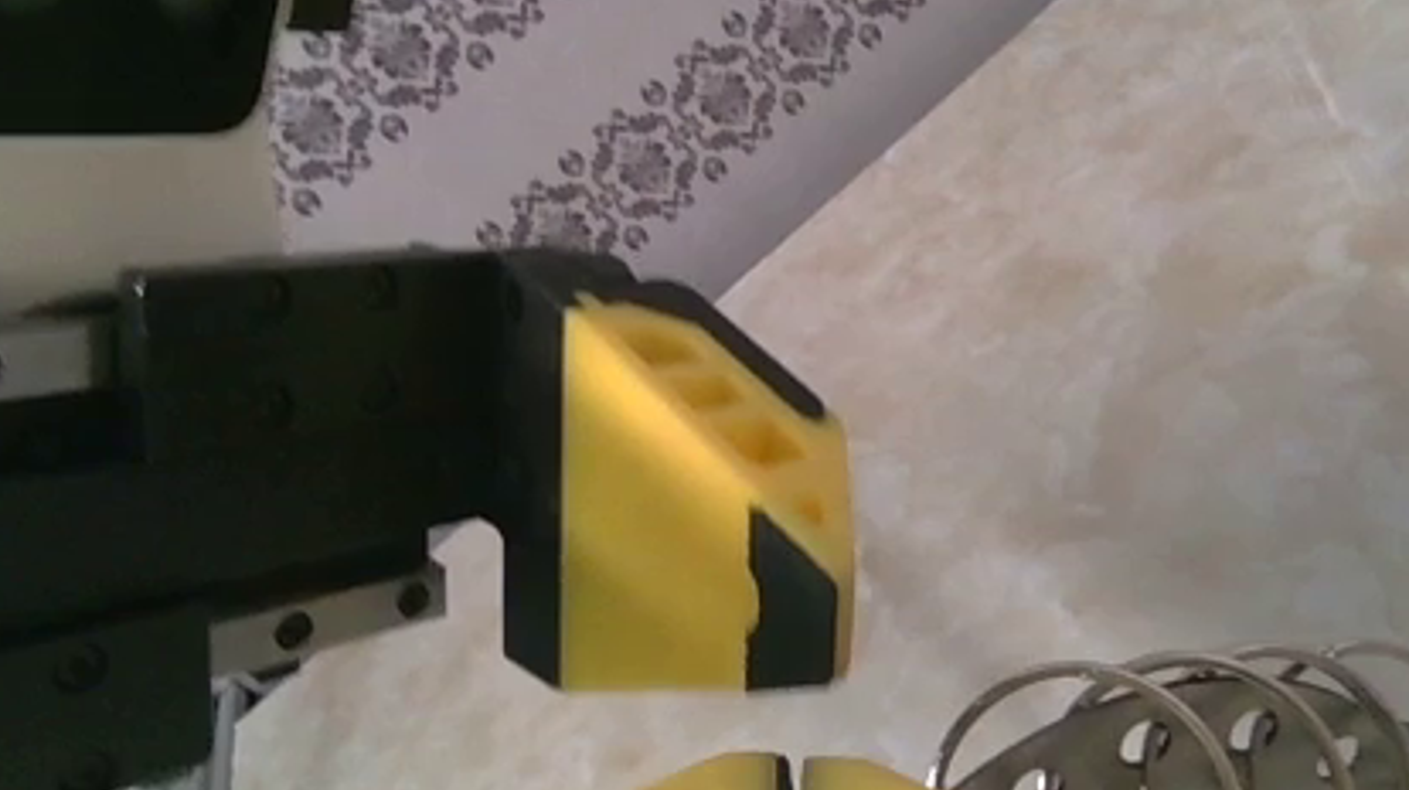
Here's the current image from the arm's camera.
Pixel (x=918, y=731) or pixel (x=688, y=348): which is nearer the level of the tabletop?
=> Pixel (x=918, y=731)
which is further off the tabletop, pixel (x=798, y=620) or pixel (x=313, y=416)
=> Pixel (x=313, y=416)
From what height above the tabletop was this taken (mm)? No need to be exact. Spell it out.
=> Two hundred seventy-one millimetres
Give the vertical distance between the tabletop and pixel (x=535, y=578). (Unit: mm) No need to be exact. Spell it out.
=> One hundred eighty-four millimetres
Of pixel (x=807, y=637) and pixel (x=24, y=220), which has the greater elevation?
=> Pixel (x=24, y=220)
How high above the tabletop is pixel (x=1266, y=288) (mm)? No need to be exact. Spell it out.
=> Zero millimetres
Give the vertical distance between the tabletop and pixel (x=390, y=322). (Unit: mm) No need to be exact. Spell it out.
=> Two hundred twenty-six millimetres
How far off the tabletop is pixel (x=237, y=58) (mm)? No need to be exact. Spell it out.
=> Two hundred sixty-six millimetres
